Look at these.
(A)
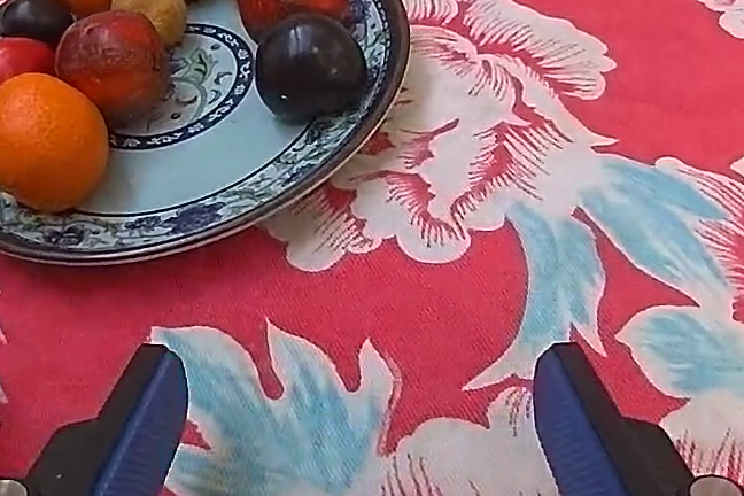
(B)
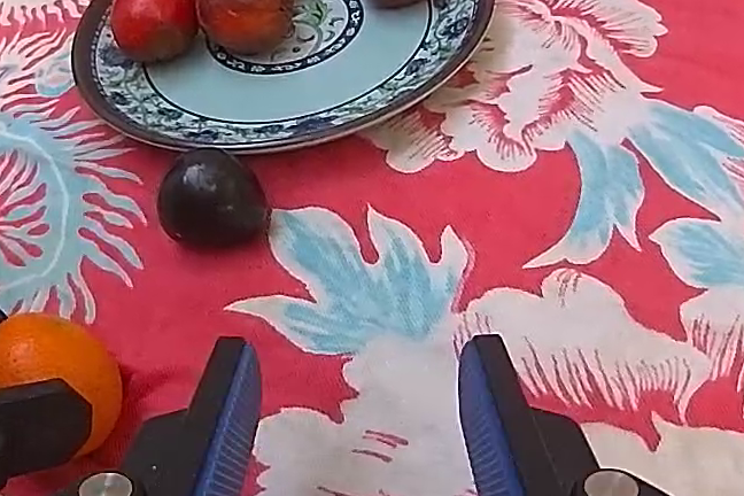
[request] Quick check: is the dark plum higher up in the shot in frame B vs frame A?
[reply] no
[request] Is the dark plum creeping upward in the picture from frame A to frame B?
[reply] no
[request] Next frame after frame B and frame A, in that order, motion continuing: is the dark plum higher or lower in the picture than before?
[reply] higher
